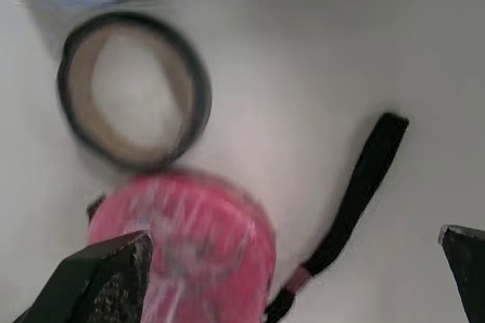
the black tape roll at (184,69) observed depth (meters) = 0.111
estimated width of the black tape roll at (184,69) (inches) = 1.6
